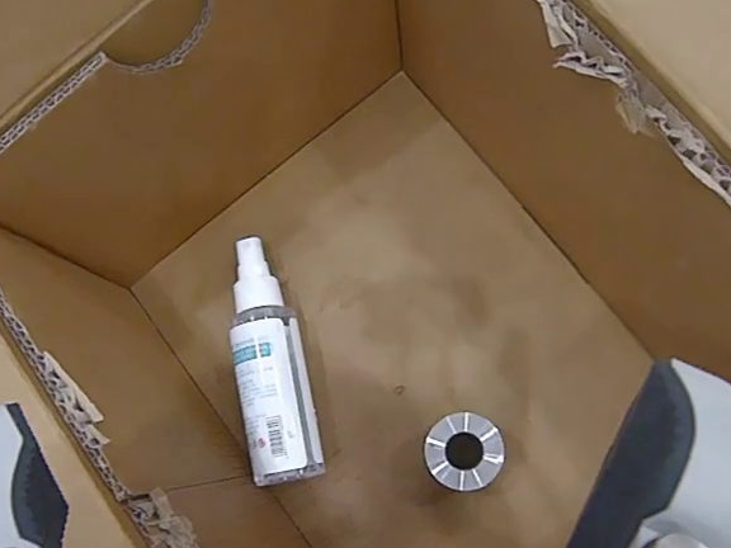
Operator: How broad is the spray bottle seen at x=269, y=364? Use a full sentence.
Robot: The estimated width of the spray bottle seen at x=269, y=364 is 3.7 centimeters.
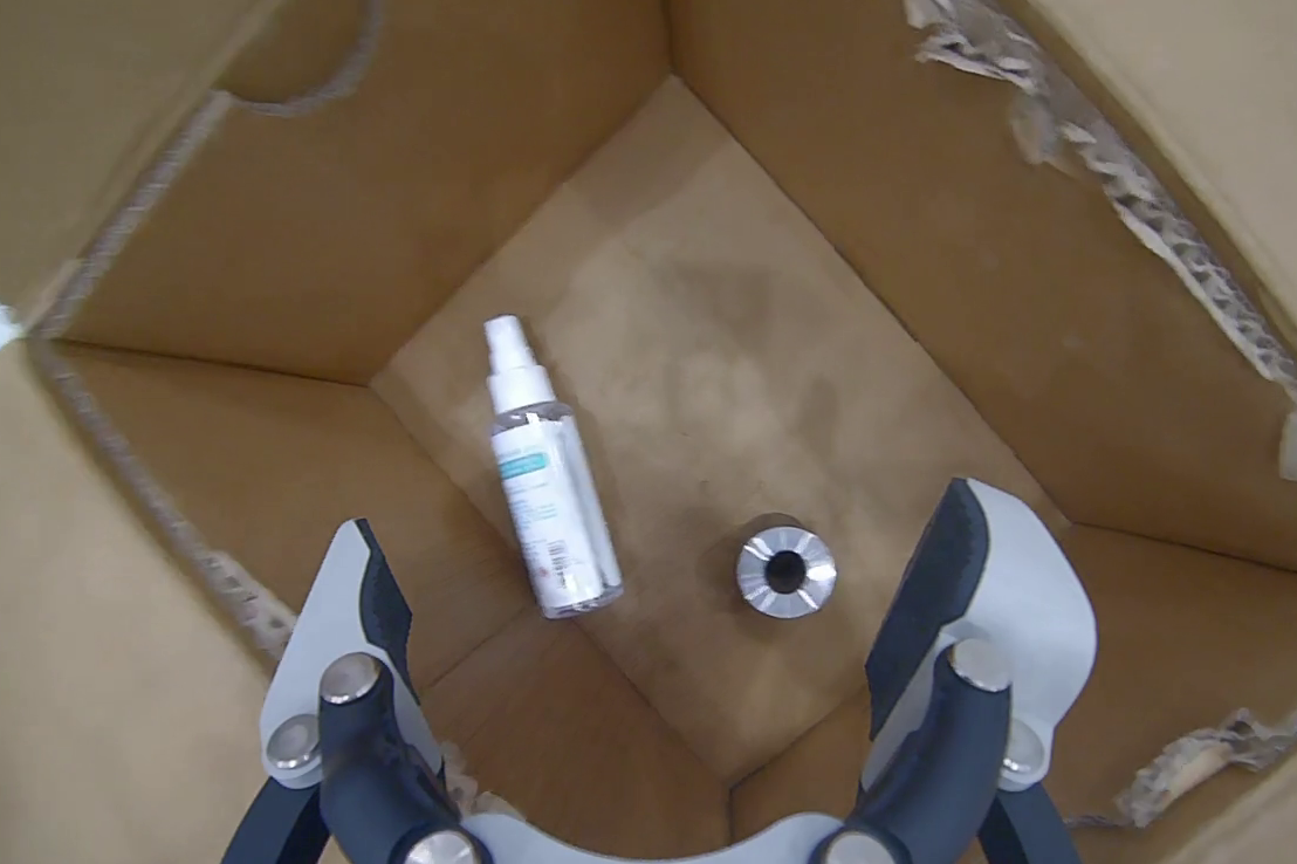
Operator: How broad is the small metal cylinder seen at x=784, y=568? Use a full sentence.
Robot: The estimated width of the small metal cylinder seen at x=784, y=568 is 4.0 centimeters.
